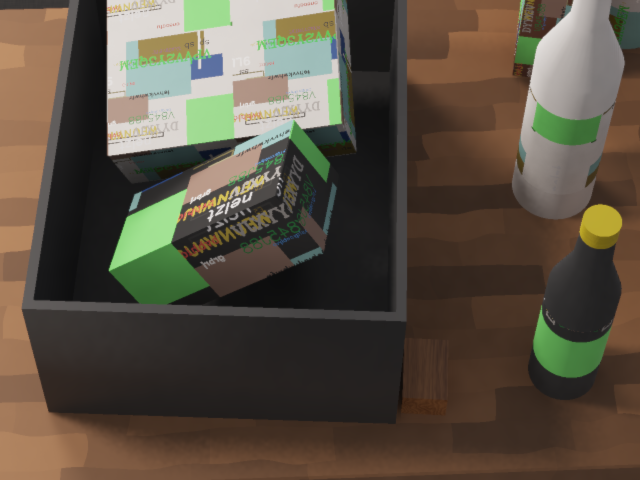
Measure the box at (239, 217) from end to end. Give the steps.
True size ≈ 20.2 cm
Endpoints: (115, 277), (336, 172)
Apparent size = √((336 - 115)² + (277 - 172)²) = 245 px
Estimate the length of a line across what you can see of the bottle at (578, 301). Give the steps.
True size ≈ 5.7 cm
Endpoints: (545, 293), (615, 310)
Apparent size = √((615 - 545)² + (310 - 293)²) = 72 px
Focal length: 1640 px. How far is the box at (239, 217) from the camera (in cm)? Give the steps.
Depth = focal length × true size / apparent size = 1640 × 20.2 / 245 = 135.2 cm
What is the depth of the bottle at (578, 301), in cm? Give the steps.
Depth = focal length × true size / apparent size = 1640 × 5.7 / 72 = 129.8 cm
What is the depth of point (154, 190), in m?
1.406
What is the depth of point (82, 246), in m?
1.511
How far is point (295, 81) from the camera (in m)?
1.381
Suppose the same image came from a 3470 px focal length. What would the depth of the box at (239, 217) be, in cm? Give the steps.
Depth = focal length × true size / apparent size = 3470 × 20.2 / 245 = 286.1 cm
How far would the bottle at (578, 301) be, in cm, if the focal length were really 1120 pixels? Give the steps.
Depth = focal length × true size / apparent size = 1120 × 5.7 / 72 = 88.7 cm
